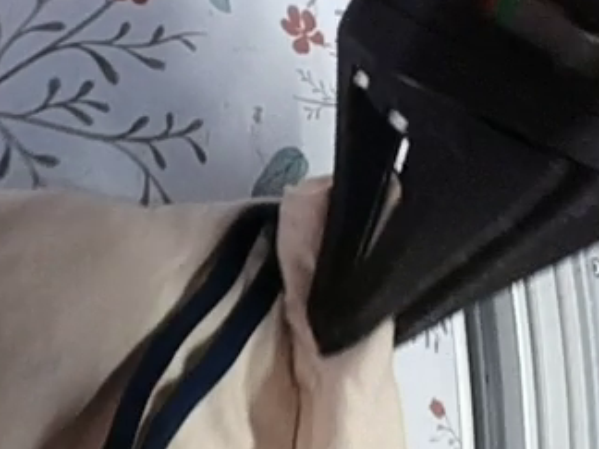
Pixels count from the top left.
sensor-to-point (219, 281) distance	154 millimetres
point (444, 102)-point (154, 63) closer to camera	Point (444, 102)
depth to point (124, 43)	163 millimetres
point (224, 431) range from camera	147 millimetres
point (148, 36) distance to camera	169 millimetres
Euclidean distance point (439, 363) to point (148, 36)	143 millimetres
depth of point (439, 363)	213 millimetres
